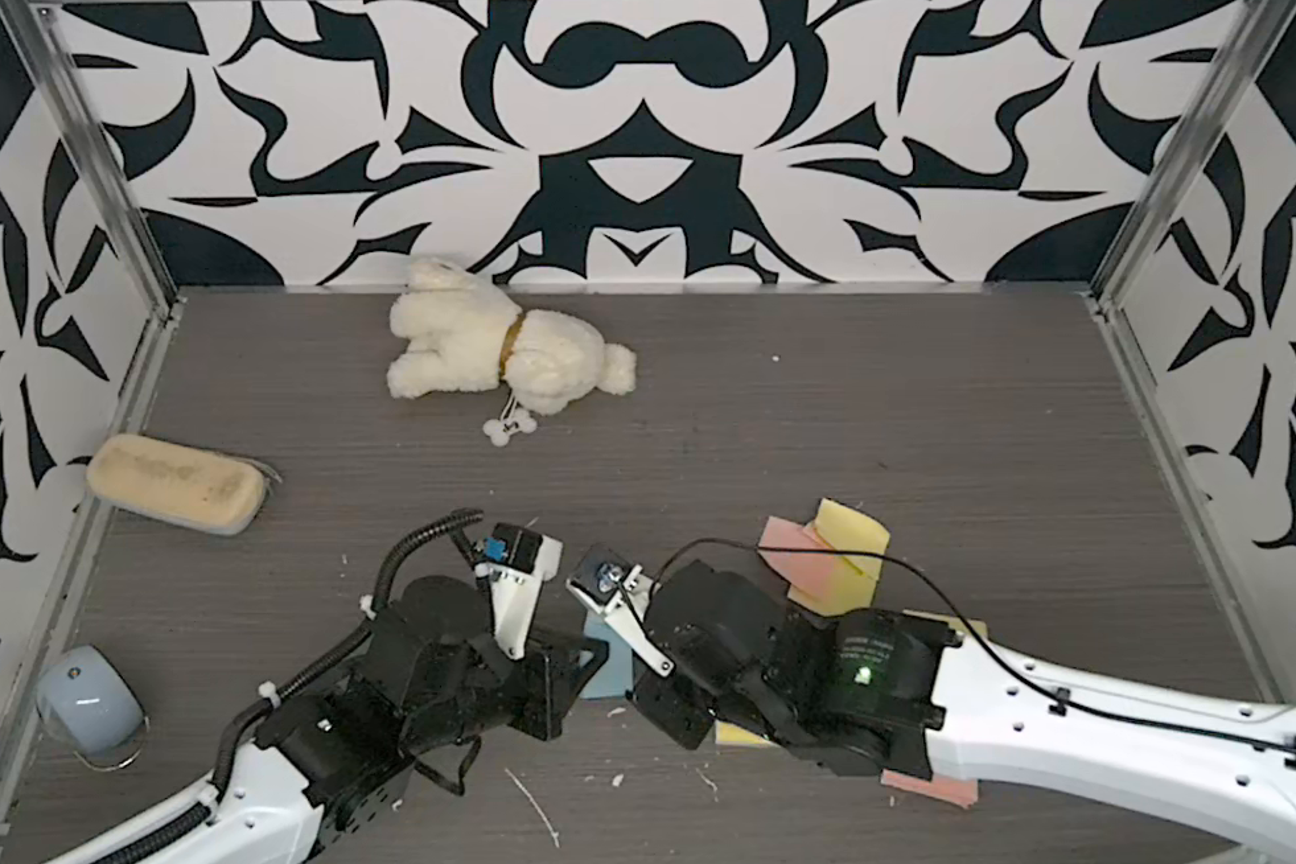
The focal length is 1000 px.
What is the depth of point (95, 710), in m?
0.817
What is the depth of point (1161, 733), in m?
0.468
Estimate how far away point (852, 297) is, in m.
1.234
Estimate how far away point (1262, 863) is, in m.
0.455
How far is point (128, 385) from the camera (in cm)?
119.7
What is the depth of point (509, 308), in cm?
109.0
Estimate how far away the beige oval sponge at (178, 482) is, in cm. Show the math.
Actual span ≈ 19.0 cm
Opposite edges: (90, 457), (267, 507)
Apparent span = √((267 − 90)² + (507 − 457)²) = 184 px
Distance from the camera = focal length × actual span / apparent span = 1000 × 19.0 / 184 = 103.3 cm
